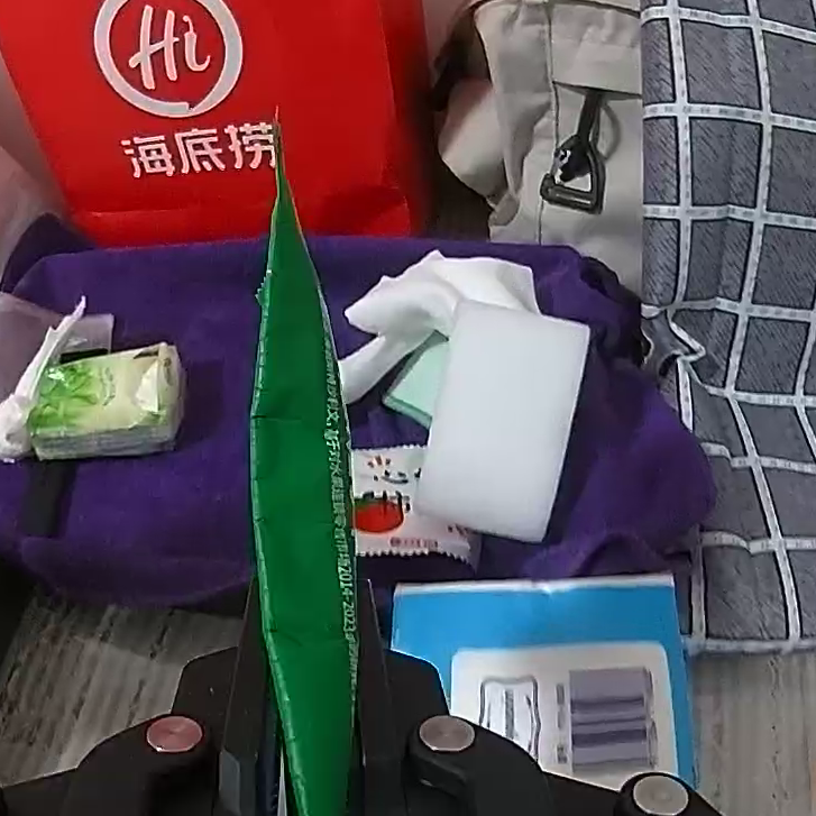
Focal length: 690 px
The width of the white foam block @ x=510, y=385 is 4.9cm.
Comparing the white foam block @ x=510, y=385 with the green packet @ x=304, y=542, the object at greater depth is the white foam block.
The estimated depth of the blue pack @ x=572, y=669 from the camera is 17.5cm.
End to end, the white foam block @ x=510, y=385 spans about 7.9cm.
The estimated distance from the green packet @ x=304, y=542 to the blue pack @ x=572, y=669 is 13.0cm.
